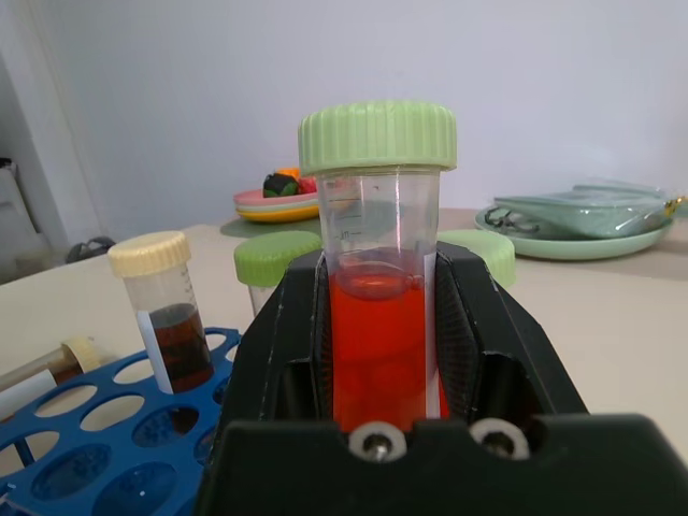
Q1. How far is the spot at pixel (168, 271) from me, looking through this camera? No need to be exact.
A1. about 0.20 m

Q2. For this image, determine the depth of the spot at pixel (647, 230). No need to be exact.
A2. about 0.45 m

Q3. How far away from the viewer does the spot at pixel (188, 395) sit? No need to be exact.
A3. about 0.21 m

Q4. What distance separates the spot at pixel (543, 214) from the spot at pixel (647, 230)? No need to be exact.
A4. about 0.10 m

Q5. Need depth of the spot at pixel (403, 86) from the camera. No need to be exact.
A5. about 0.69 m

